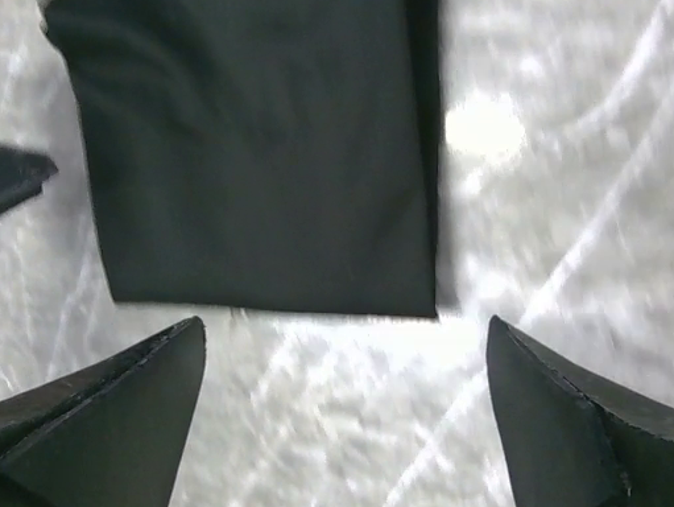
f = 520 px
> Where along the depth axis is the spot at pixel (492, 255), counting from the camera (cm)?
Maybe 25.2 cm.
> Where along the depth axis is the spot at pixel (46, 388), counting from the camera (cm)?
Maybe 9.6 cm.
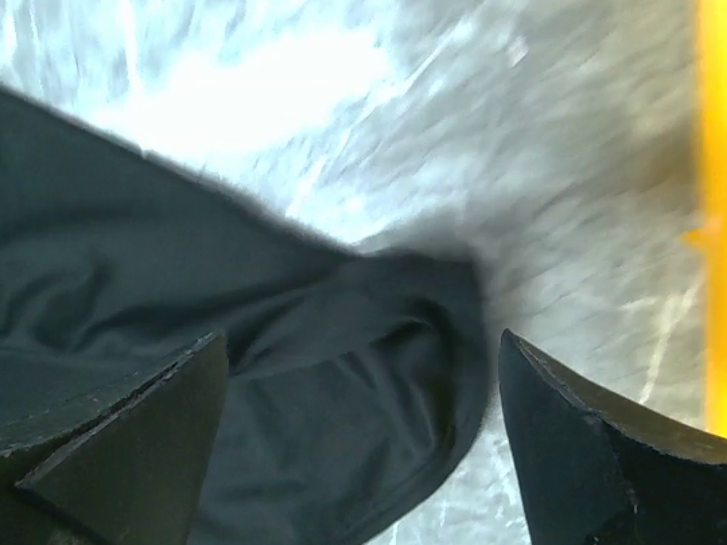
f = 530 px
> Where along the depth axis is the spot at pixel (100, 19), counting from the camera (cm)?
Maybe 21.9 cm.
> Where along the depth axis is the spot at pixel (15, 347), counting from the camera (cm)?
Maybe 30.2 cm.
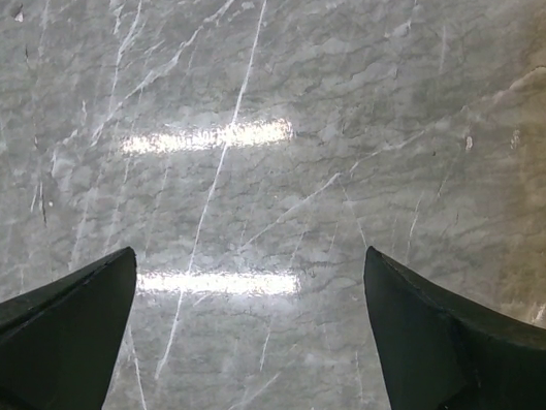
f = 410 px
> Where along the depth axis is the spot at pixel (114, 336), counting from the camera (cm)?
Maybe 12.6 cm.
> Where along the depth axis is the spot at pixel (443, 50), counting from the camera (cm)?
Maybe 25.5 cm.
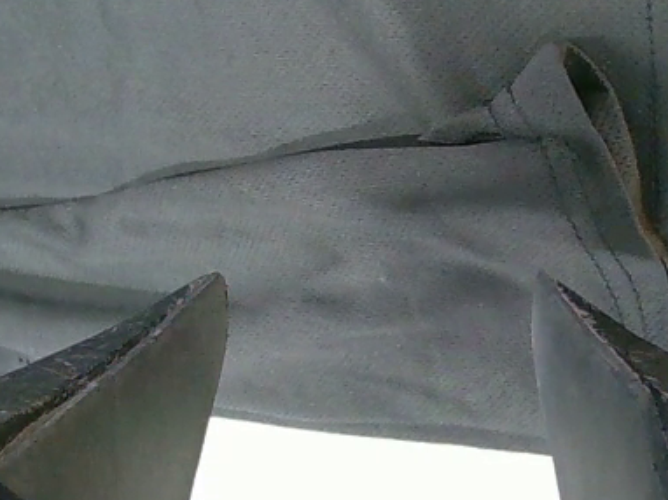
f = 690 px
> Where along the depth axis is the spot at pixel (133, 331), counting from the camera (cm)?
Maybe 11.2 cm.
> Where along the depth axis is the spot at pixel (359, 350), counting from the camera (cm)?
Maybe 22.3 cm.
